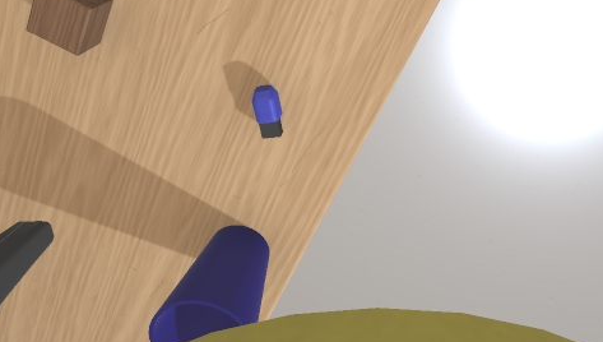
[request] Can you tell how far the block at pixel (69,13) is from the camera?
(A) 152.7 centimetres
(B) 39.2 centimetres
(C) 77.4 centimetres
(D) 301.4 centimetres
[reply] (B) 39.2 centimetres
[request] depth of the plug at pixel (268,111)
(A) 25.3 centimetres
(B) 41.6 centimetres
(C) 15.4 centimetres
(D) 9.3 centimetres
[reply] (B) 41.6 centimetres
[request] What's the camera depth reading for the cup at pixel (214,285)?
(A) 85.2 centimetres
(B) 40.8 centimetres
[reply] (B) 40.8 centimetres
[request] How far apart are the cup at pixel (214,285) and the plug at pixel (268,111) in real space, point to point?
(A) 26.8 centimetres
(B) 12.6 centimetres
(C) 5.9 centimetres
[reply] (B) 12.6 centimetres
